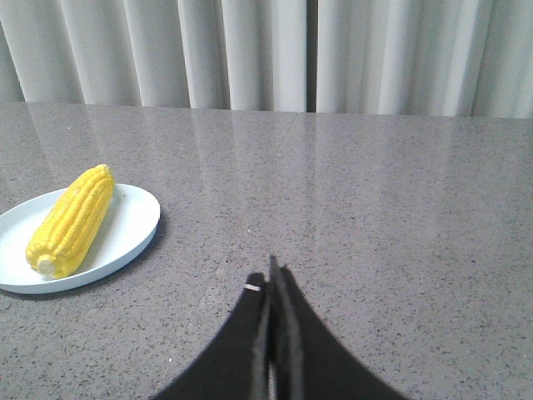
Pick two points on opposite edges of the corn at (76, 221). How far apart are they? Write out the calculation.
Real size ≈ 4.8 cm
Opposite edges: (53, 208), (96, 232)
Size in the image = √((96 − 53)² + (232 − 208)²) = 49 px
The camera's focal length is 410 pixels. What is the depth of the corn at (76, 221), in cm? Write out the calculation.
Depth = focal length × real size / size in the image = 410 × 4.8 / 49 = 40.2 cm
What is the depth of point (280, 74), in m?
0.78
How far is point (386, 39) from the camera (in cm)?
70.3
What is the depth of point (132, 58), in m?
0.84
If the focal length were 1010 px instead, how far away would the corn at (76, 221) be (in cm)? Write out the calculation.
Depth = focal length × real size / size in the image = 1010 × 4.8 / 49 = 98.9 cm
